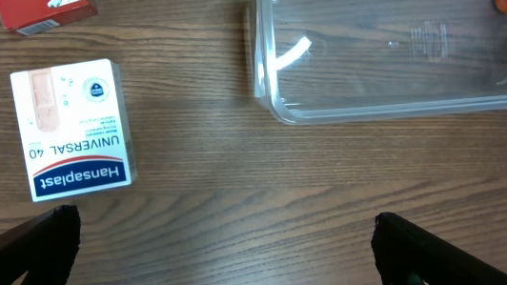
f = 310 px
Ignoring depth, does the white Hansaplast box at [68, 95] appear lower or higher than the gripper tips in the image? higher
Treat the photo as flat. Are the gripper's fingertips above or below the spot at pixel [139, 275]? above
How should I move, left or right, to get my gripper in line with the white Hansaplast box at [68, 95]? left
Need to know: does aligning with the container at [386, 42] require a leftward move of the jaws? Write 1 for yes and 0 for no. 0
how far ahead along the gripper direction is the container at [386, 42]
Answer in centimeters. 24.7 centimeters
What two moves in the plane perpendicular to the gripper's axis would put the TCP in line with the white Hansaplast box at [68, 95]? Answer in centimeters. 12.8 centimeters left; 2.5 centimeters down
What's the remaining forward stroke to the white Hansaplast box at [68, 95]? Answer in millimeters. 162 millimeters
